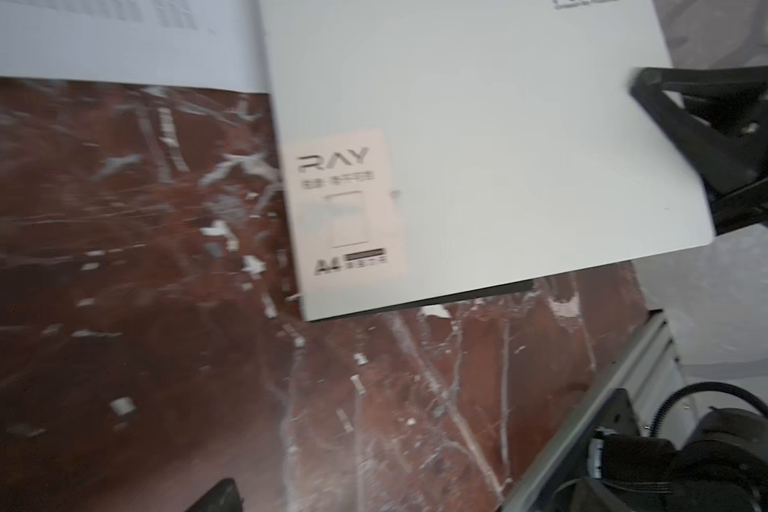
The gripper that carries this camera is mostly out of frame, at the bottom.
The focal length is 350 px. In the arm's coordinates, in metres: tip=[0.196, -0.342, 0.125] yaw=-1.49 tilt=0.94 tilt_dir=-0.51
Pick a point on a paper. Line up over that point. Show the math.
Paper: at (337, 170)
Going straight down, the gripper lands at: (269, 455)
Offset right in the picture: about 0.012 m
Offset up in the picture: about 0.138 m
Picture right, in the arm's axes = (cos(yaw), sin(yaw)) = (cos(-1.49), sin(-1.49)) = (0.081, -0.997)
Picture up, in the arm's axes = (-sin(yaw), cos(yaw)) = (0.997, 0.081)
Move = offset right * picture right + offset up * picture up = 0.012 * (0.081, -0.997) + 0.138 * (0.997, 0.081) = (0.139, -0.001) m
Target = tip + move = (0.196, -0.342) + (0.139, -0.001) = (0.335, -0.343) m
Length of the move = sqrt(0.139^2 + (-0.001)^2) = 0.139 m
Lined up before moving (within 0.02 m)? 0.139 >= 0.02, so no
